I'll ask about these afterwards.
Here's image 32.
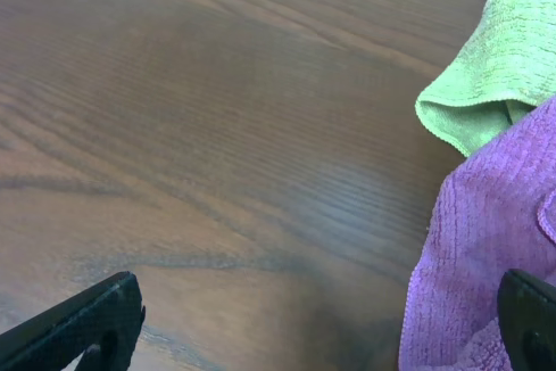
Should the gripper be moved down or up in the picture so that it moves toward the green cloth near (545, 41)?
up

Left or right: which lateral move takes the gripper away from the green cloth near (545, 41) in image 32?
left

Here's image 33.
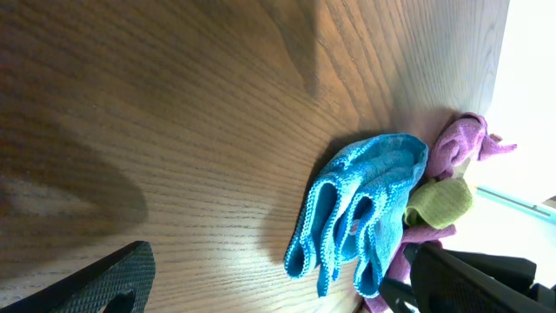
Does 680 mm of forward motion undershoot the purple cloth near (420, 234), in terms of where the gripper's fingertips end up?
nope

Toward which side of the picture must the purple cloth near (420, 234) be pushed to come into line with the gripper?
left

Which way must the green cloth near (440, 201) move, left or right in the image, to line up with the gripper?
left

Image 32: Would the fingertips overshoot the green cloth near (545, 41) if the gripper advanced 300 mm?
yep

